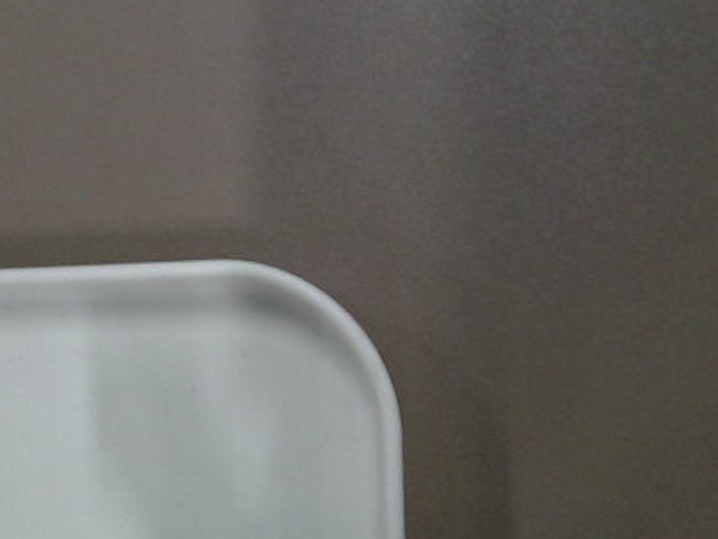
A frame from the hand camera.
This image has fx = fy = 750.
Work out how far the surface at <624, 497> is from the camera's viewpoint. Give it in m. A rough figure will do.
approx. 0.15 m
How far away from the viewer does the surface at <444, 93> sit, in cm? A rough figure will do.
approx. 16 cm
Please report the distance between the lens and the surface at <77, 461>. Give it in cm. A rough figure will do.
approx. 16 cm
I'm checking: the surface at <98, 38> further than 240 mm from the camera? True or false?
false
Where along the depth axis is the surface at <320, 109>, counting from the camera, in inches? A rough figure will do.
approx. 6 in
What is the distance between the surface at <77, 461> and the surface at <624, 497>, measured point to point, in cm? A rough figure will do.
approx. 11 cm
